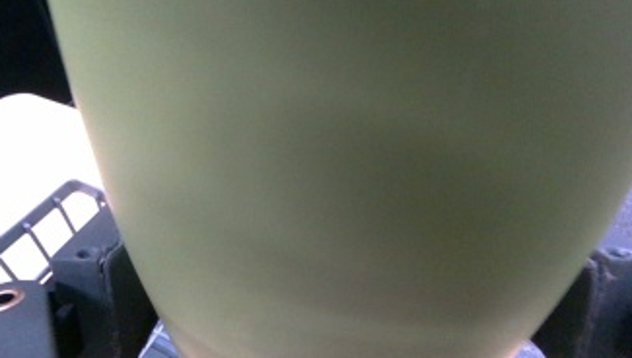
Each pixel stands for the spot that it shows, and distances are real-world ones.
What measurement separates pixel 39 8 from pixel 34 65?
139 mm

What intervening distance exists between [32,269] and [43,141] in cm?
15.9

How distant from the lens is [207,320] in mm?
63

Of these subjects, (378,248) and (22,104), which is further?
(22,104)

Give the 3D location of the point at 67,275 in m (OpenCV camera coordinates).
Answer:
(-0.040, 0.015, 0.065)

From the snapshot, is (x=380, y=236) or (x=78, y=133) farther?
(x=78, y=133)

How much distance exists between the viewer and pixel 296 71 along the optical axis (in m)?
0.038

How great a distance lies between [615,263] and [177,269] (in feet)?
0.217

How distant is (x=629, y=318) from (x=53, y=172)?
1.383ft

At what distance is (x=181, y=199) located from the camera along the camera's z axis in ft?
0.162

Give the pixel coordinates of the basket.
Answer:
(28, 242)

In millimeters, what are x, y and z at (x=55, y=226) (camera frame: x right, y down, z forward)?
(-212, 39, 332)

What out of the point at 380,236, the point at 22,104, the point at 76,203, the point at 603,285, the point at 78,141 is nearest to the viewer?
the point at 380,236

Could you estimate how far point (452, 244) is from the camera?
4.9 cm

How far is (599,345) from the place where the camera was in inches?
2.88

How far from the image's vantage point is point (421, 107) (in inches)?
1.52

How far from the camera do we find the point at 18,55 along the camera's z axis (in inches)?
38.76

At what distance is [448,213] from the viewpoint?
0.046 m

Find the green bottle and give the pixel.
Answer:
(368, 166)
